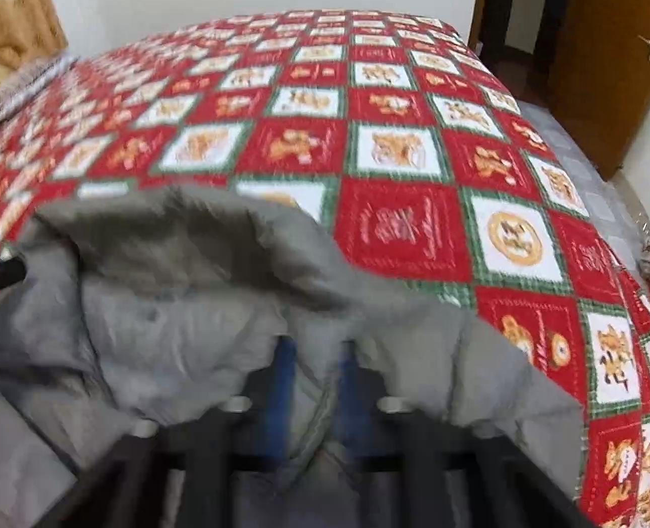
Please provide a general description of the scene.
A bed is covered with a red and white checkered spread decorated with cartoon bears and green borders. A grey quilted item lies on it in the foreground, with dark gripper fingers at the bottom of the view. A brown door and a tiled floor are visible at the upper right.
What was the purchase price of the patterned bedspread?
The photo does not reveal its price.
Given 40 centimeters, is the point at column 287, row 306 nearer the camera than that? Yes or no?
yes
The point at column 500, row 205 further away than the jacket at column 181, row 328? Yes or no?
yes
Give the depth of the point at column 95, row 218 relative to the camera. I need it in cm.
15.3
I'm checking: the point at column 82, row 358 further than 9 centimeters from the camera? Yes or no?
yes
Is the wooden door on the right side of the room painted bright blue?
No, the door is brown.
